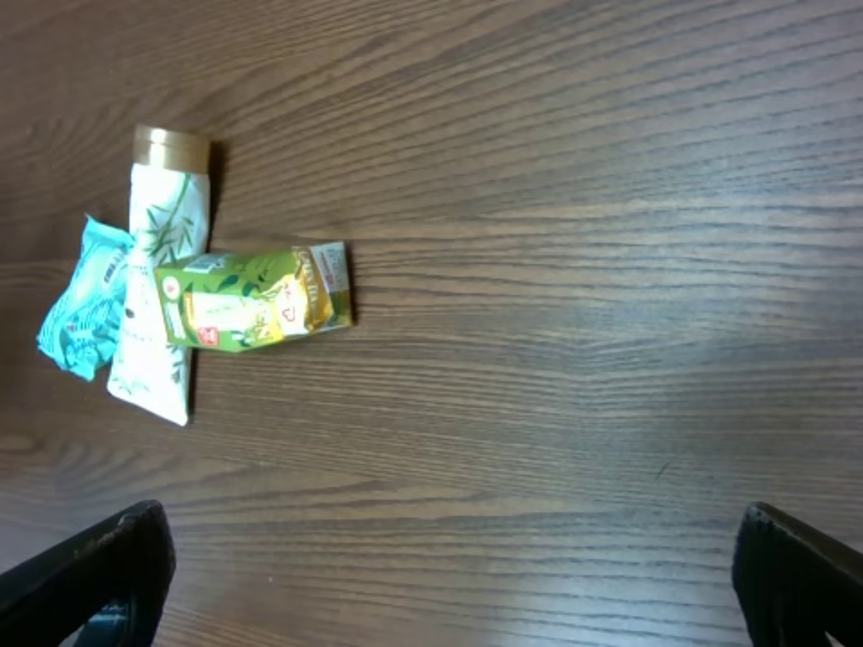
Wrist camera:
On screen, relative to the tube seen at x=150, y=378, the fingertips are lower.
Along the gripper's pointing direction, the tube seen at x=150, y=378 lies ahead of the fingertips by 0.304m.
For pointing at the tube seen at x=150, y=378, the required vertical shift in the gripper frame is down.
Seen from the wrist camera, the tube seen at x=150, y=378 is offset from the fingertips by 0.226m left.
